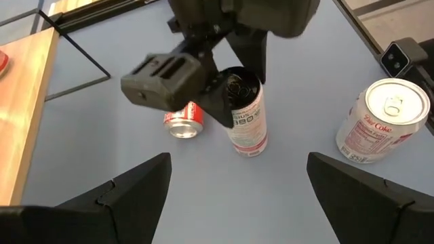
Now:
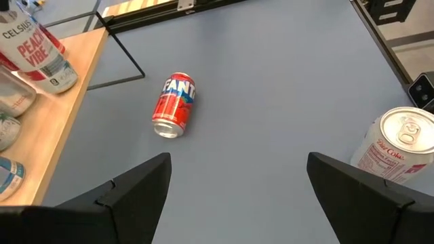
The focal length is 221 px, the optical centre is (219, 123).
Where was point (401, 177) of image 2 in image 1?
[388, 148]
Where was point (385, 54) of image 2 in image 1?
[353, 25]
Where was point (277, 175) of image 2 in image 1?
[266, 163]
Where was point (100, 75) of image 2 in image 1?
[59, 82]
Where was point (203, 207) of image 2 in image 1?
[196, 208]
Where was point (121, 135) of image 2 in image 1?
[95, 145]
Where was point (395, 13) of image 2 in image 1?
out of view
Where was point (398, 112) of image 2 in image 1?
[381, 84]
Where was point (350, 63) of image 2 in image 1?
[322, 38]
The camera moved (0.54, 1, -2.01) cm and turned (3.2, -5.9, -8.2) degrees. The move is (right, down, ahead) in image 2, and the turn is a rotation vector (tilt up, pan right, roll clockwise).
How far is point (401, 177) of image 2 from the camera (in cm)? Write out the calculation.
Match in image 1: (388, 148)
Lens distortion: small
With the camera's turn undone = (388, 148) rotated by (-3.2, 5.9, 8.2) degrees = (423, 192)
Disparity in x = 423 − 401 = 22 px
Pixels from centre = 423 − 219 = 204 px
Depth = (focal length × move right − pixels from centre × move ahead) / disparity = (221 × 0.54 − 204 × (-2.01)) / 22 = (119.34 − (-410.04)) / 22 = 529.38 / 22 = 24.1 cm
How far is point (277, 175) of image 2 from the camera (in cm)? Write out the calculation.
Match in image 1: (266, 163)
Lens distortion: small
With the camera's turn undone = (266, 163) rotated by (-3.2, 5.9, 8.2) degrees = (284, 185)
Disparity in y = 185 − 175 = 10 px
Pixels from centre = 185 − 123 = 62 px
Depth = (focal length × move down − pixels from centre × move ahead) / disparity = (221 × 1 − 62 × (-2.01)) / 10 = (221 − (-124.62)) / 10 = 345.62 / 10 = 34.6 cm
